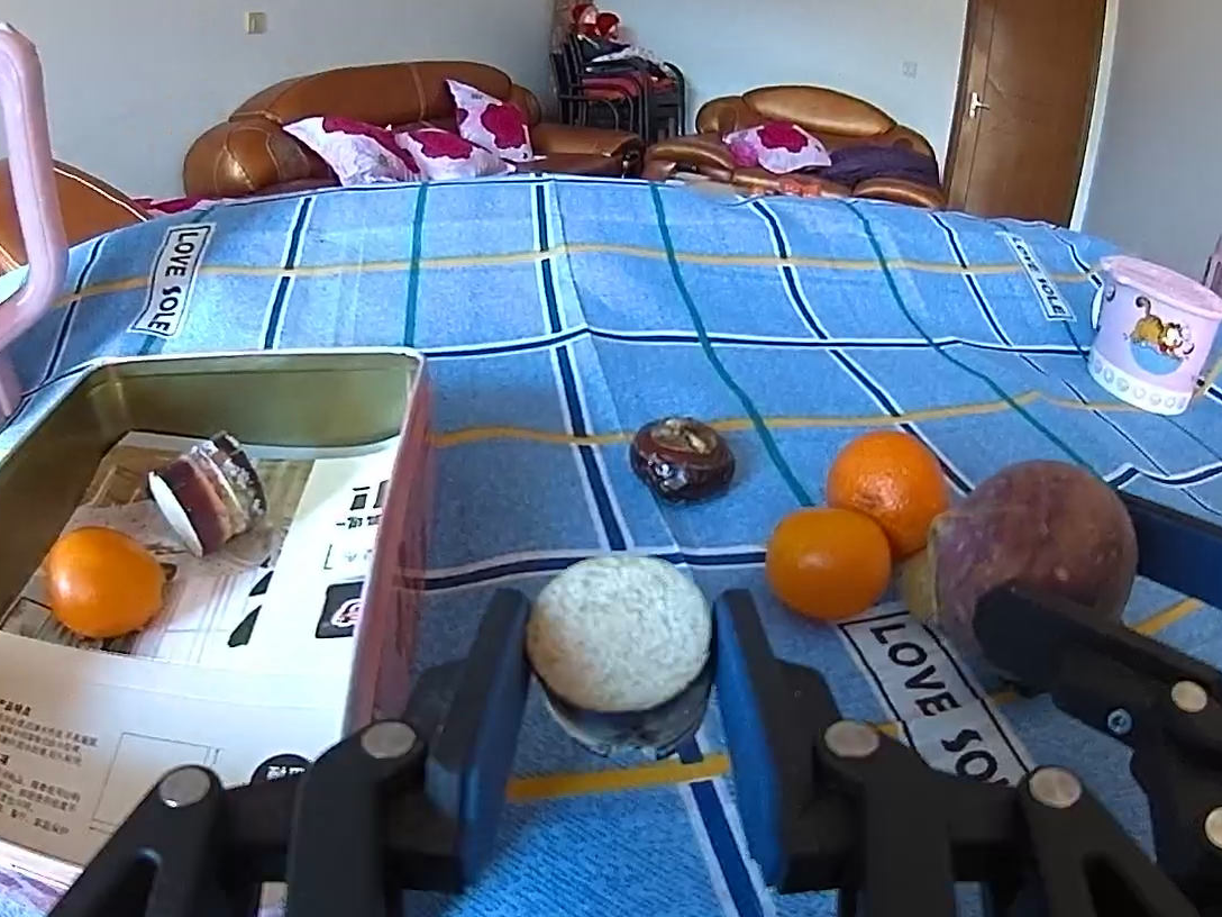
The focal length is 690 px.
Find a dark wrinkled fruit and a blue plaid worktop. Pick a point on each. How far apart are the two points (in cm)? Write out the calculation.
Dark wrinkled fruit: at (682, 457), depth ≈ 25.0 cm
Blue plaid worktop: at (640, 298), depth ≈ 37.7 cm
Gap across the image ≈ 8.5 cm
Depth gap = 37.7 - 25.0 = 12.7 cm
Total distance = sqrt(gap across the image^2 + depth gap^2) = sqrt(8.5^2 + 12.7^2) = 15.3 cm
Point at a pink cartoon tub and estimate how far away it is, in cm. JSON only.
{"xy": [1157, 334], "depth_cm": 34.2}
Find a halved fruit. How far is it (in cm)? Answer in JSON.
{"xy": [620, 632], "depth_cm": 11.2}
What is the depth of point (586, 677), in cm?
10.7
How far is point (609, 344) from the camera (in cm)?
34.3
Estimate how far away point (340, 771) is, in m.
0.071
